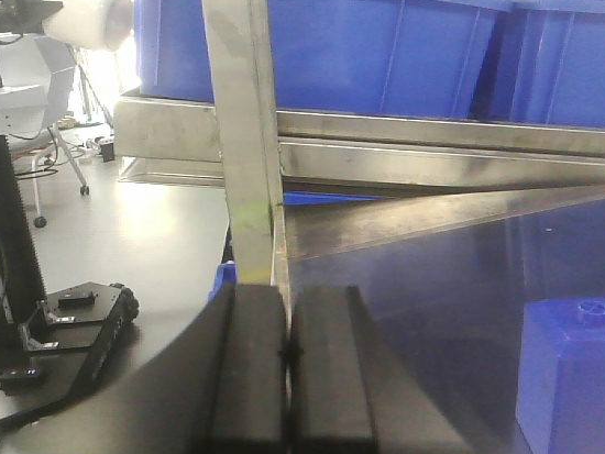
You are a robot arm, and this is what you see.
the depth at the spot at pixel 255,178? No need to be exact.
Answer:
0.59m, roughly.
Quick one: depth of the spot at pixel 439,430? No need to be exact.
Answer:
0.07m, roughly.
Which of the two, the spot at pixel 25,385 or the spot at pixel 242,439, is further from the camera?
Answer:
The spot at pixel 25,385 is further.
